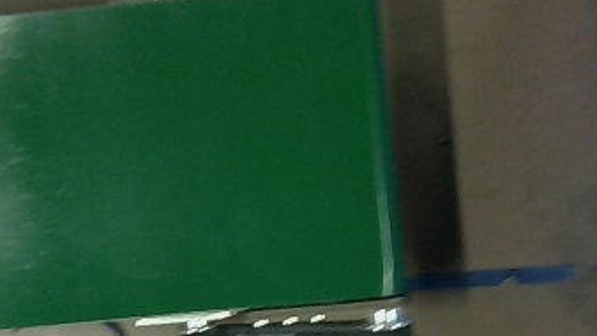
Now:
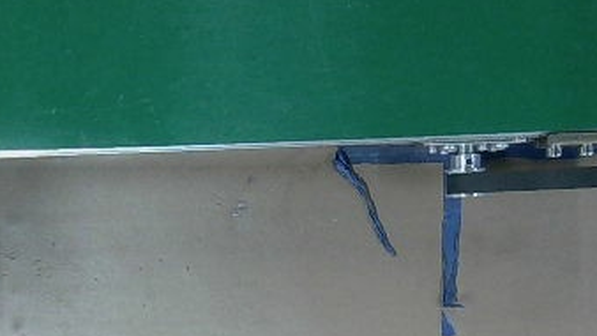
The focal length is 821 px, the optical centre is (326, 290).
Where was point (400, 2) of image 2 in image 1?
[98, 198]
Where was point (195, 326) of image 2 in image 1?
out of view
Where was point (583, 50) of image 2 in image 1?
[273, 234]
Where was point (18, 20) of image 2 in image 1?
out of view
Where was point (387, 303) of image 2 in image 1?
out of view
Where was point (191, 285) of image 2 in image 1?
out of view
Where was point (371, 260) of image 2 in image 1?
out of view
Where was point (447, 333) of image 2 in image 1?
out of view
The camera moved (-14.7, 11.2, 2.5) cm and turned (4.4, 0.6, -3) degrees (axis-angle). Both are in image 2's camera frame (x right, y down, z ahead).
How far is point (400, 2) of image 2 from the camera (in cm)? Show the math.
In image 1: (98, 198)
Lens distortion: small
With the camera's turn undone = (98, 198) rotated by (-4.4, -0.6, 3) degrees = (94, 249)
Parallax in x = 94 − 400 = -306 px
Pixels from centre = 94 − 326 = -232 px
Depth = (focal length × move right − pixels from centre × move ahead) / parallax = (821 × (-14.7) − (-232) × 2.5) / (-306) = (-12068.7 − (-580)) / (-306) = -11488.7 / (-306) = 37.5 cm
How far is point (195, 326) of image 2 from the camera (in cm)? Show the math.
In image 1: out of view, so can't triangulate
Depth ≈ 46.4 cm
